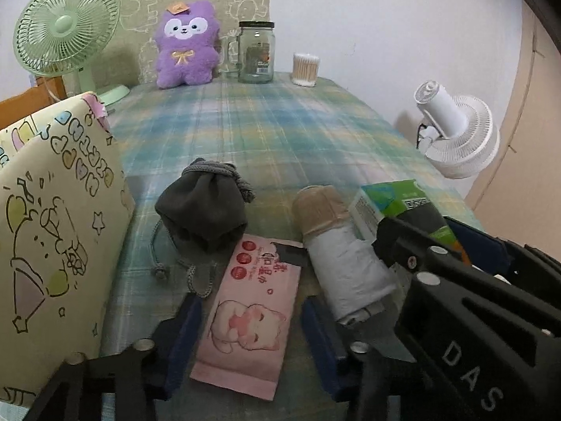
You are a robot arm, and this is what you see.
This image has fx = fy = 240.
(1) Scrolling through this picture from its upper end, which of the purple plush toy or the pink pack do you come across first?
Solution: The purple plush toy.
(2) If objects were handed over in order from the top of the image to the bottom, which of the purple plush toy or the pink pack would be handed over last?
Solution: The pink pack.
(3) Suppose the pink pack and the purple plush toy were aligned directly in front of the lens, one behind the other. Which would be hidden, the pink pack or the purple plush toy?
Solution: The purple plush toy.
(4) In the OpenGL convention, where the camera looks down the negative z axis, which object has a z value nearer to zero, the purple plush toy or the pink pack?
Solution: The pink pack.
